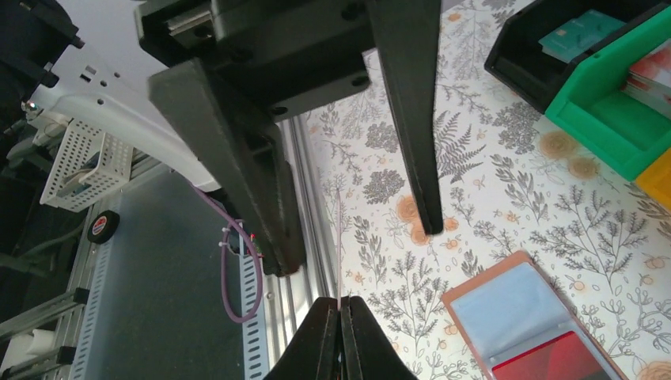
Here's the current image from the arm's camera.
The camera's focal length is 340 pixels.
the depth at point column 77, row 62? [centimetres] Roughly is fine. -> roughly 32 centimetres
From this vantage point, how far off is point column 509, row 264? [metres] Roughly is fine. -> roughly 0.38 metres
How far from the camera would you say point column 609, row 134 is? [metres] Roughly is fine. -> roughly 0.35 metres
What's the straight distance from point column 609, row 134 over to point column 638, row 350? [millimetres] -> roughly 208 millimetres
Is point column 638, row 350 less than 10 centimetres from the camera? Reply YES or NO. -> NO
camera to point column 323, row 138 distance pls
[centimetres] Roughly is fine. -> roughly 60 centimetres
